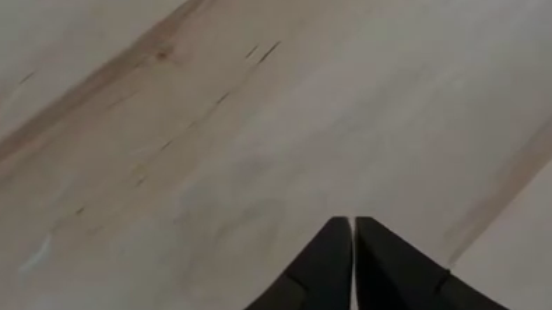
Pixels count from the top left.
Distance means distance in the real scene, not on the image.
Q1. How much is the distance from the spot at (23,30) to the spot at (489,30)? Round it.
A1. Roughly 17cm.

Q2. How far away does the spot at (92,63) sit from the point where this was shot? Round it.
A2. About 16cm from the camera.

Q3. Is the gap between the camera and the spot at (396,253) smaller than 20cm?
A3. Yes

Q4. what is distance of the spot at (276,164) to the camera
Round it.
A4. It's roughly 17cm from the lens.

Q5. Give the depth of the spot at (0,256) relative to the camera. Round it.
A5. I'd estimate 15cm.

